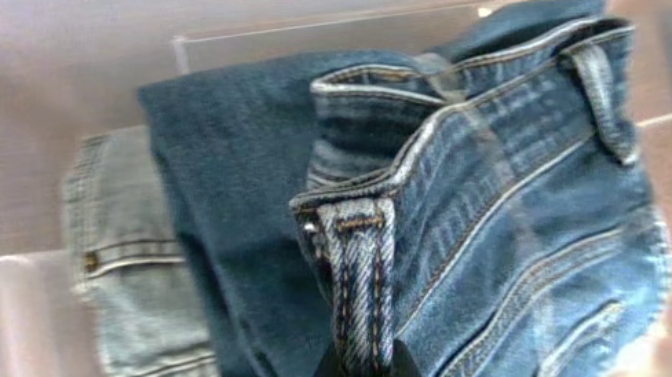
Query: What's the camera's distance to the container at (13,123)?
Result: approx. 295 mm
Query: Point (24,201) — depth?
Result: approx. 288 mm
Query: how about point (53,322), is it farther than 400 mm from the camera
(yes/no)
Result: no
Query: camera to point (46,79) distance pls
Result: approx. 302 mm
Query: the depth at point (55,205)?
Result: approx. 289 mm
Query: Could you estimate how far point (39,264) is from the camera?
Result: approx. 282 mm
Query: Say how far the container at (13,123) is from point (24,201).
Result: approx. 50 mm
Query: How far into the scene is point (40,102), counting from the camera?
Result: approx. 299 mm
